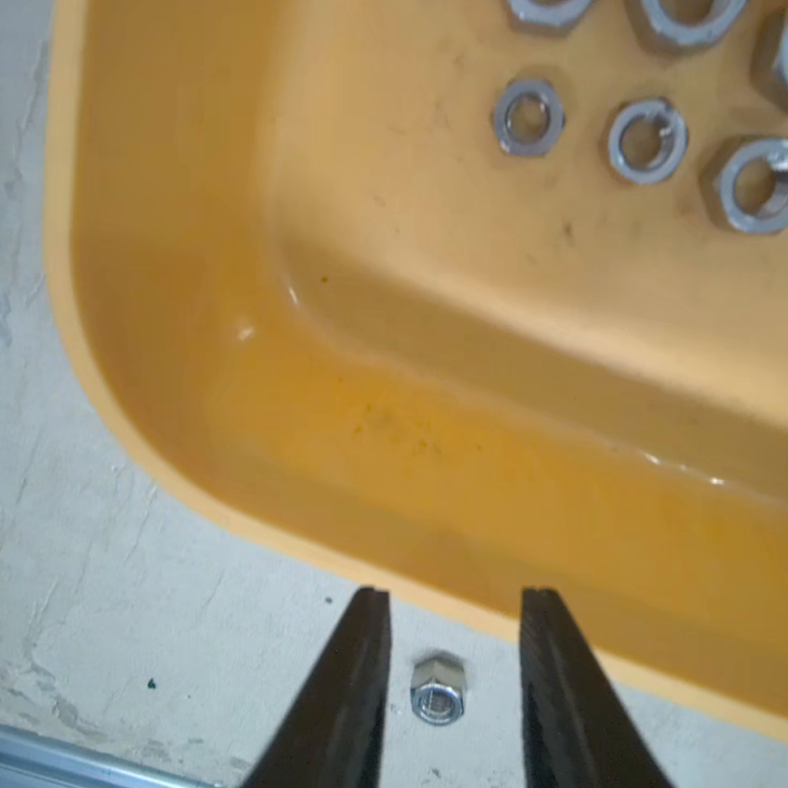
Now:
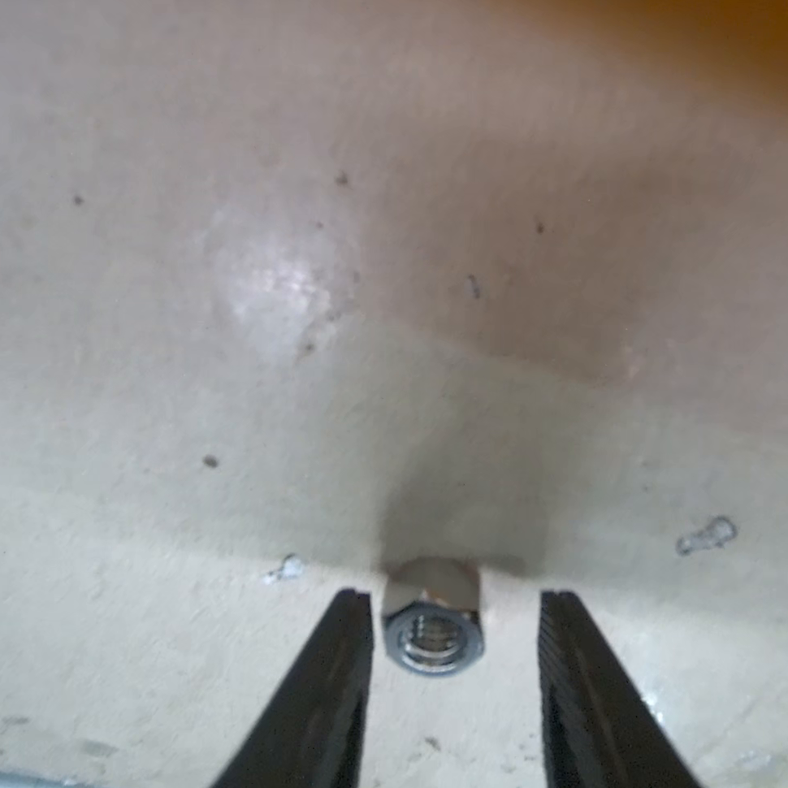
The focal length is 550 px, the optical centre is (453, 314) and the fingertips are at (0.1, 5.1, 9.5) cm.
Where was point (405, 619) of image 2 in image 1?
[422, 691]
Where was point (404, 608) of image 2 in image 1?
[421, 684]
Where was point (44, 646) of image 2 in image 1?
[222, 695]
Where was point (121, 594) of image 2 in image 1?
[271, 667]
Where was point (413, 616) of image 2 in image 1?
[427, 690]
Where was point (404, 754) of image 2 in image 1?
[419, 779]
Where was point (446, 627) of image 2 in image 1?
[445, 698]
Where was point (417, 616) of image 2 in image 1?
[429, 690]
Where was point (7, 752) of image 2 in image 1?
[185, 762]
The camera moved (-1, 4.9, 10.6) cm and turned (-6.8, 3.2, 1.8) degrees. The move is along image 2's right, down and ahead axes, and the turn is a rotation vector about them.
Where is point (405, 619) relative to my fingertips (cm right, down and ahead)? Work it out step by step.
Match in image 1: (422, 691)
Lens distortion: small, but non-square pixels can throw off triangulation
Depth ≈ 9.8 cm
Right of the camera ≈ -0.9 cm
Down from the camera ≈ 5.1 cm
From the fingertips = (right, down, depth) − fingertips = (-0.9, 5.1, 9.8) − (0.1, 5.1, 9.5) = (-1.0, 0.0, 0.3) cm
Would closing now pinch that exact spot? yes
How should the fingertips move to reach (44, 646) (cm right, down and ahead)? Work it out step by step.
Match in image 1: (222, 695)
Lens distortion: small
Without the rotation = (222, 695) rotated by (6.8, -3.2, -1.8) degrees = (214, 620)
Parallax in x = 214 − 44 = 170 px
Pixels from centre = 214 − 453 = -239 px
Depth = (focal length × move right − pixels from centre × move ahead) / parallax = (550 × (-1) − (-239) × 10.6) / 170 = (-550 − (-2533.4)) / 170 = 1983.4 / 170 = 11.7 cm
Right of the camera ≈ -8.8 cm
Down from the camera ≈ 6.7 cm
From the fingertips = (right, down, depth) − fingertips = (-8.8, 6.7, 11.7) − (0.1, 5.1, 9.5) = (-8.9, 1.6, 2.2) cm
Would closing now pinch that exact spot? no
